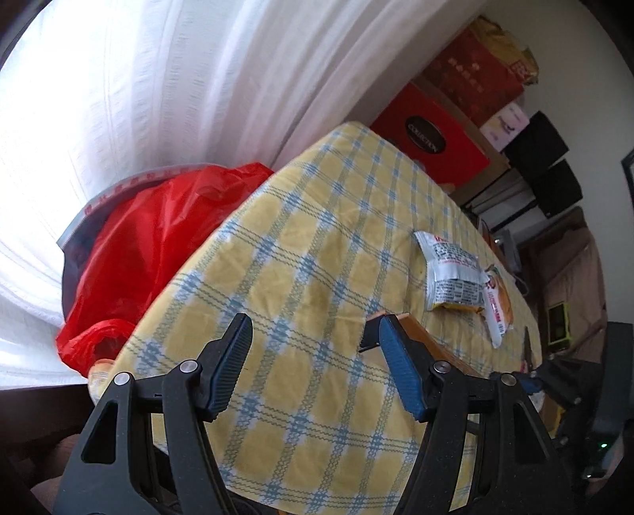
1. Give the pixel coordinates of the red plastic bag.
(151, 246)
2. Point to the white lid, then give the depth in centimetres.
not in frame
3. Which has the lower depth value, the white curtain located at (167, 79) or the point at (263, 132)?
the white curtain located at (167, 79)
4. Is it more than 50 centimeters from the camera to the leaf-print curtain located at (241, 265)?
no leaf-print curtain in view
